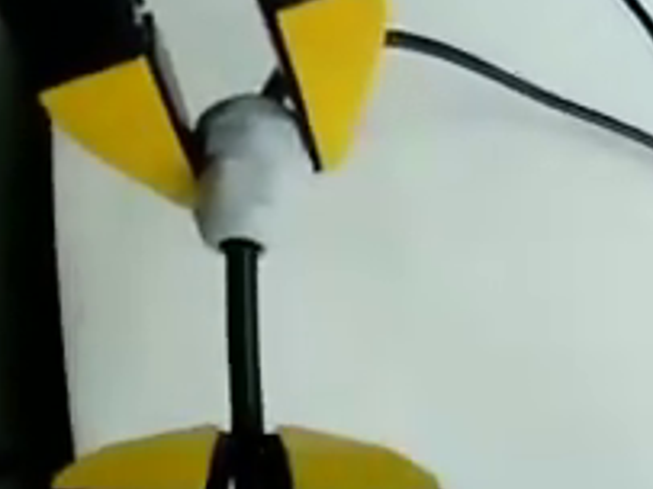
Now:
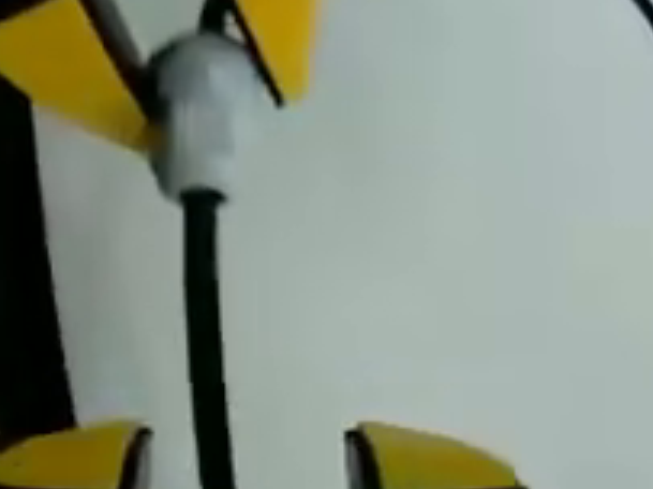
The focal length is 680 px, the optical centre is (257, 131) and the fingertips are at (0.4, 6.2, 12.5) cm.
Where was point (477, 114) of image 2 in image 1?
[506, 187]
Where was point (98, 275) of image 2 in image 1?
[112, 305]
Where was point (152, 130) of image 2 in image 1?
[197, 183]
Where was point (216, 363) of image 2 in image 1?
[254, 401]
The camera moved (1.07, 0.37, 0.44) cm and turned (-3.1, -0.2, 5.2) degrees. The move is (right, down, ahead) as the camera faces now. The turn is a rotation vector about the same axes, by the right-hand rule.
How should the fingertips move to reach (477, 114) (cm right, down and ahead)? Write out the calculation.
Match in image 1: (506, 187)
Lens distortion: too large to triangulate
Depth ≈ 26.3 cm
Right of the camera ≈ 8.8 cm
Down from the camera ≈ -0.7 cm
From the fingertips = (right, down, depth) - fingertips = (8.8, -0.7, 26.3) - (0.4, 6.2, 12.5) = (8.4, -6.9, 13.8) cm
If I closed now, would that point be between the fingertips? no
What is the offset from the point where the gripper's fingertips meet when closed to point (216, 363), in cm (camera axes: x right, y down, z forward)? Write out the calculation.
Match in image 1: (254, 401)
Lens distortion: noticeable, but triangulation still works here
Corrected for the turn = (254, 401) rotated by (3.1, 0.2, -5.2) degrees = (279, 358)
Shift in x = 279 - 216 = 63 px
Pixels from centre = 279 - 257 = 22 px
Depth = (focal length × move right - pixels from centre × move ahead) / shift = (680 × 1.07 - 22 × 0.44) / 63 = (727.6 - 9.68) / 63 = 717.92 / 63 = 11.4 cm
Right of the camera ≈ -0.7 cm
Down from the camera ≈ 4.1 cm
From the fingertips = (right, down, depth) - fingertips = (-0.7, 4.1, 11.4) - (0.4, 6.2, 12.5) = (-1.1, -2.1, -1.1) cm
If I closed now, would that point be between the fingertips? no
